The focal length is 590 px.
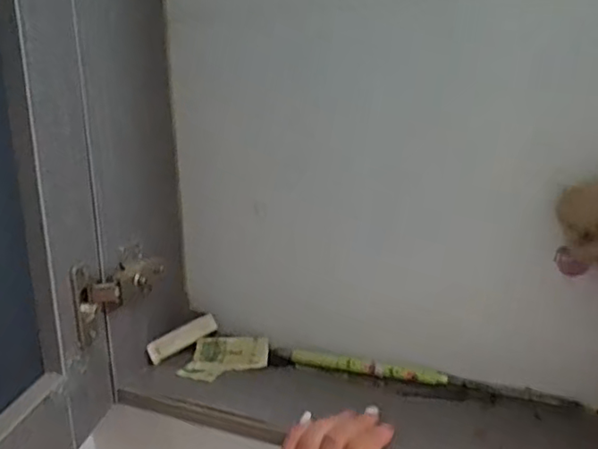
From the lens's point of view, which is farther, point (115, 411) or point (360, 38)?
point (360, 38)

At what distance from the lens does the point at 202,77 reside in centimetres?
53.3

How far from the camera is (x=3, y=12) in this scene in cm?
32.1

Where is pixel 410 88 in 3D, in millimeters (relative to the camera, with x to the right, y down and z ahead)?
(128, -156, 679)

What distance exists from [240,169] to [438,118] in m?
0.258

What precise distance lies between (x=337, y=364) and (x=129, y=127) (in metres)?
0.248

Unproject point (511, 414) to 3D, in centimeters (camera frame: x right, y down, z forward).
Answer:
(14.8, 13.2, 41.2)

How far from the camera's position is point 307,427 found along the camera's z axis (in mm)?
399

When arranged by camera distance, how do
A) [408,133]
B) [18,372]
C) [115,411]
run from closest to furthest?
[18,372] < [115,411] < [408,133]

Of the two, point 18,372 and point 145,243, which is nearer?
point 18,372

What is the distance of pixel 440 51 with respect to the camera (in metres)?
0.667

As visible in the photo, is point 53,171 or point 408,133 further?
point 408,133

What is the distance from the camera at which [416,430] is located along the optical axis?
1.305ft

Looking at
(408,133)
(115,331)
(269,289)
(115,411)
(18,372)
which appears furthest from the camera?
(408,133)

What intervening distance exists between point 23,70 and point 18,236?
0.095m

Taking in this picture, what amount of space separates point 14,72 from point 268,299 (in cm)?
34.8

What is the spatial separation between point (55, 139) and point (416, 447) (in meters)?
0.303

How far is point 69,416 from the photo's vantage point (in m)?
0.401

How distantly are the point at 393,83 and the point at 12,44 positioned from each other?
1.437 ft

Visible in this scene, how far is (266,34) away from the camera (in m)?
0.579

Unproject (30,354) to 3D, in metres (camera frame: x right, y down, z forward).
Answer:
(-0.170, 0.082, 0.375)

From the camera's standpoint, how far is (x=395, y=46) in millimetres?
654

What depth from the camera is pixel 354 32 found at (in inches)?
24.91
